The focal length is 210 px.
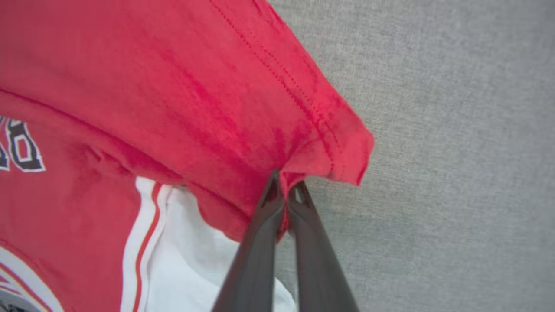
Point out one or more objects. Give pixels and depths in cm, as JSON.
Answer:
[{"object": "garment", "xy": [195, 86], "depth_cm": 10.6}]

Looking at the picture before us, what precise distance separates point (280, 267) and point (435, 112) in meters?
0.127

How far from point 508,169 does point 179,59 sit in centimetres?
19.7

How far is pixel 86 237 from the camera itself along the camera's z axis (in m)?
0.119

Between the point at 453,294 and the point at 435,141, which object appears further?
the point at 453,294

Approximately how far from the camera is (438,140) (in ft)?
0.388

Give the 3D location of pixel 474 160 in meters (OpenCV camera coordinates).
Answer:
(0.116, 0.003, 0.121)

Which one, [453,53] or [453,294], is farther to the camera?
[453,294]

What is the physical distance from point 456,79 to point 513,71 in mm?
36

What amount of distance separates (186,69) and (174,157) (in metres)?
0.044

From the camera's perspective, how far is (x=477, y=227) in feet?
0.422

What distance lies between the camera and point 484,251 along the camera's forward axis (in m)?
0.132

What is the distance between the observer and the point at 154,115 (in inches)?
4.23

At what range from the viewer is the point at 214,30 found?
0.103 meters

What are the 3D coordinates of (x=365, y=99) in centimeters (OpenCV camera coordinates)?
(4.8, -3.0, 11.4)

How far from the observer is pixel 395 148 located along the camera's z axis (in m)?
0.119

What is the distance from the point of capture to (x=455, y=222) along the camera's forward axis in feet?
0.419
